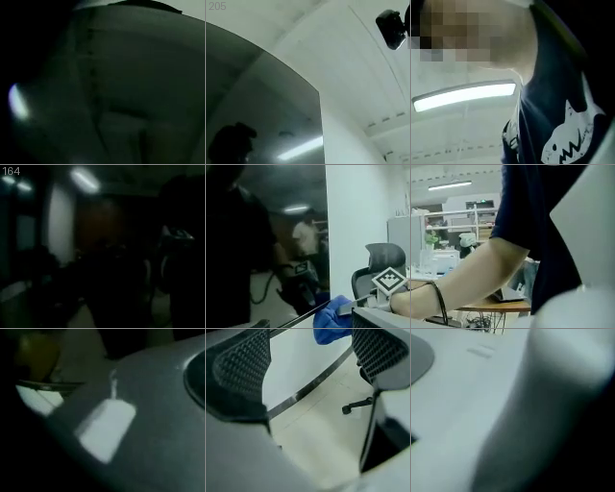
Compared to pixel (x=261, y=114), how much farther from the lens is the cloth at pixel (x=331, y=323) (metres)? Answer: About 0.10 metres.
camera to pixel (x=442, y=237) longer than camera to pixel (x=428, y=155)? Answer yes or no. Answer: Yes.
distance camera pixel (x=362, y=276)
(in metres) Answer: About 0.74 metres.
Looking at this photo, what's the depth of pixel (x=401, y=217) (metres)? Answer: About 1.97 metres.
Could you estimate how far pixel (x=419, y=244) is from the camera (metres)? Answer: About 1.77 metres.
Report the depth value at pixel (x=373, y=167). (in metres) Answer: About 1.85 metres.
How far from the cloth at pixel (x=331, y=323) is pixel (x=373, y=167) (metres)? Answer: About 2.16 metres.
